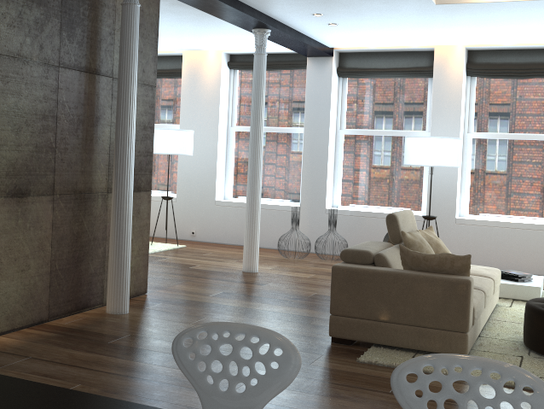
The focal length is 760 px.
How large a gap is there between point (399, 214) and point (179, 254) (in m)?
4.40

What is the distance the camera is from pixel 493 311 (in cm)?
741

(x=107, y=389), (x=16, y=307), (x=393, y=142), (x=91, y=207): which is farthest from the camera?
(x=393, y=142)

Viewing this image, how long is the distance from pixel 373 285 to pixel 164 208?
275 inches

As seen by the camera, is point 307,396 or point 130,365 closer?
point 307,396

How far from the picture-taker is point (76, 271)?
20.3ft

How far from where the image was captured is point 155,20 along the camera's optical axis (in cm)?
708

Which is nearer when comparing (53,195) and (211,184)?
(53,195)

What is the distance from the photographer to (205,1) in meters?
7.40

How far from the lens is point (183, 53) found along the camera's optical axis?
11.9 metres

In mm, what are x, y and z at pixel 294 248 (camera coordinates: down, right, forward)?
(647, 330, 11407)

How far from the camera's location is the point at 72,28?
587cm

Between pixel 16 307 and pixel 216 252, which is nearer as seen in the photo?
pixel 16 307

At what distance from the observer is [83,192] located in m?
6.19

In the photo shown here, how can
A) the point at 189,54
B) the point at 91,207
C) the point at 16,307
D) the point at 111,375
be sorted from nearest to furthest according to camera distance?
1. the point at 111,375
2. the point at 16,307
3. the point at 91,207
4. the point at 189,54

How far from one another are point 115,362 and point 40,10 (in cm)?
264

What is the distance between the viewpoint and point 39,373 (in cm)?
453

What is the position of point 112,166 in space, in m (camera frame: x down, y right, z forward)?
(-0.34, -1.40, 6.57)

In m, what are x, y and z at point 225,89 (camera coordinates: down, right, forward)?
(-1.83, -0.74, 11.91)

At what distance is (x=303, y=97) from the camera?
11648 mm

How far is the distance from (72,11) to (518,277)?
5.33 metres

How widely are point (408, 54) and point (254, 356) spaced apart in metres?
9.26

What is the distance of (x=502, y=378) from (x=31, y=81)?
4.34 meters
